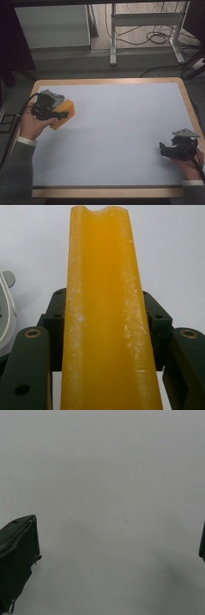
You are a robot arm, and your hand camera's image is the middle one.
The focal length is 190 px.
Input: Quick one: depth of the yellow bar at 106,312 (cm)?
Output: roughly 8.0 cm
Input: Quick one: depth of pixel 23,246 (cm)?
Output: roughly 25.0 cm
Input: Quick one: depth of pixel 110,328 (cm)?
Output: roughly 7.7 cm
Input: Quick one: depth of pixel 20,289 (cm)?
Output: roughly 23.0 cm
Input: Quick one: depth of pixel 3,234 (cm)?
Output: roughly 25.2 cm
Input: Quick one: depth of pixel 119,350 (cm)?
Output: roughly 7.3 cm
Input: At what distance from the camera does pixel 64,217 appear (cm)?
Output: roughly 27.5 cm
